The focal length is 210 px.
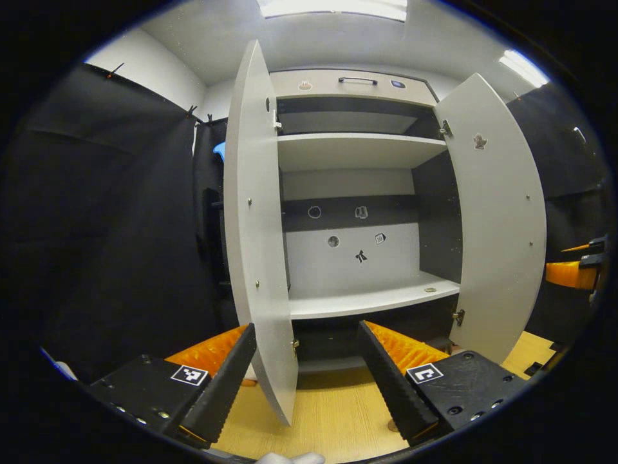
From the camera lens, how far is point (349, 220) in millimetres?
710

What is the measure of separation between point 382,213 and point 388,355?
0.677 metres

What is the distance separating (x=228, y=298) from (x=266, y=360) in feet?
3.210

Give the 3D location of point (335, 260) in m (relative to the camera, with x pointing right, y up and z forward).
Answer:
(0.090, -0.110, 0.714)

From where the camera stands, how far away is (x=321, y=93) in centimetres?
42.3

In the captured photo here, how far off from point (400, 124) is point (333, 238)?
52.9 cm

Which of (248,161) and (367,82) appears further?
(367,82)

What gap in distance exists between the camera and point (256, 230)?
0.768 ft

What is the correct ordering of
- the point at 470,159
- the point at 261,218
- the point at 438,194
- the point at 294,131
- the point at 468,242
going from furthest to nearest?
the point at 294,131
the point at 438,194
the point at 468,242
the point at 470,159
the point at 261,218

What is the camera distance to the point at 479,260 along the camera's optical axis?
0.374 meters

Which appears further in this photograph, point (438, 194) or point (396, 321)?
point (396, 321)

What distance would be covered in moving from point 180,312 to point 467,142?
1275 millimetres

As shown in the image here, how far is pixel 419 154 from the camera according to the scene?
535 mm

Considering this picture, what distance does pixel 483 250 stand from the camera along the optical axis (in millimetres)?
363

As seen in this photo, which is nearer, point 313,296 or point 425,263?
point 313,296

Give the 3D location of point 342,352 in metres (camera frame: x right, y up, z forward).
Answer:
(0.101, -0.412, 0.527)

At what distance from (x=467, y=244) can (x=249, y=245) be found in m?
0.524

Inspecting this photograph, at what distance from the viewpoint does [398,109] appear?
0.482 meters

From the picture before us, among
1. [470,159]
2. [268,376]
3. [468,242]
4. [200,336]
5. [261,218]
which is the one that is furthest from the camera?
[200,336]

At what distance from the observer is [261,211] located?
0.869ft

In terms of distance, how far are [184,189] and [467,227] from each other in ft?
3.853

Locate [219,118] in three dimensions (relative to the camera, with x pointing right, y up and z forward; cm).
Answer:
(-55.7, 80.3, 103.3)

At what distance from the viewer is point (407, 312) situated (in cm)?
70.2
